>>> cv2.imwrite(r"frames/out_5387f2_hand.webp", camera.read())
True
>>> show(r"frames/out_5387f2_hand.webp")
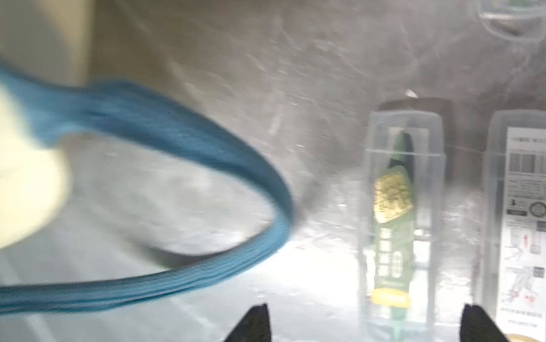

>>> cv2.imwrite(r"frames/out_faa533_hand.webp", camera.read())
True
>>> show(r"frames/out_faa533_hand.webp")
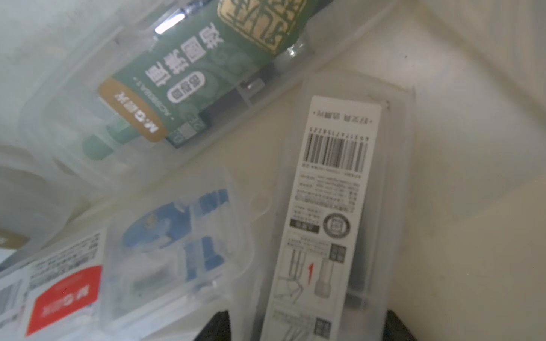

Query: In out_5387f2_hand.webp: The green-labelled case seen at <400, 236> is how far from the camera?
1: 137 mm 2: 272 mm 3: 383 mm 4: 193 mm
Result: 4
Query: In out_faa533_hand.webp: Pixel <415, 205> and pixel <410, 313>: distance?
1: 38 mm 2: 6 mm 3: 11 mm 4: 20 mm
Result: 1
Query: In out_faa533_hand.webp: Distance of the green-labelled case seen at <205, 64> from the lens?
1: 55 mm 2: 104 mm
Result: 2
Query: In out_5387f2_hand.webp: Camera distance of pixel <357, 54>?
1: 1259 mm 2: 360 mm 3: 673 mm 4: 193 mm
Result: 4
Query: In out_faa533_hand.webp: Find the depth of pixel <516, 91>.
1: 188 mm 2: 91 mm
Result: 2
